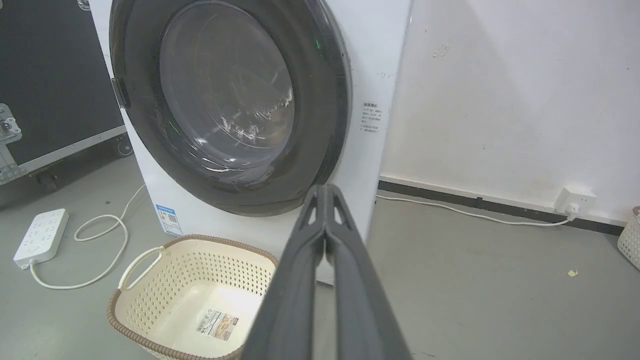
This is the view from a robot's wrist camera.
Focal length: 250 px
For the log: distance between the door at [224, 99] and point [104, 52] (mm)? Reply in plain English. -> Straight line: 270 mm.
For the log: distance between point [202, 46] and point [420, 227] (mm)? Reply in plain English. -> Straight line: 833 mm.
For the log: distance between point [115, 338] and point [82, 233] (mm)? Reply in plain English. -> Straight line: 465 mm.
